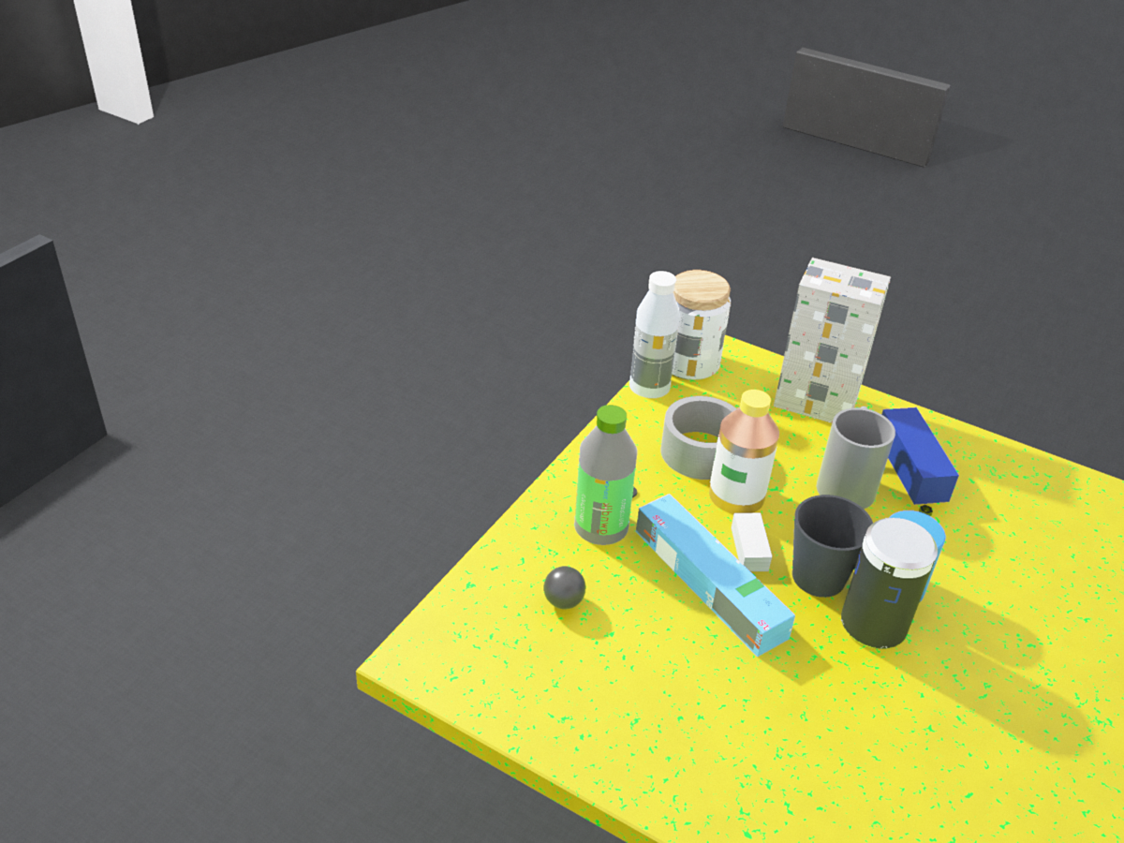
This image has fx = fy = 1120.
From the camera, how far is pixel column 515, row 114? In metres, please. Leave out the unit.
3.52
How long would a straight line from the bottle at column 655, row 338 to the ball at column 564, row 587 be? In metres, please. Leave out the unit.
0.37
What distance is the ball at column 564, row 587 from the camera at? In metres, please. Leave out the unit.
1.09
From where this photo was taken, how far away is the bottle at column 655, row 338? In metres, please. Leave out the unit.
1.33
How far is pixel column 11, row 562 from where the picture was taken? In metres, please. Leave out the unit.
2.00
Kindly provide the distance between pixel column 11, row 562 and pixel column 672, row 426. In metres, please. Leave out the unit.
1.35
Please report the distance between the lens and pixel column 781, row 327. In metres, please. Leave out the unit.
2.68
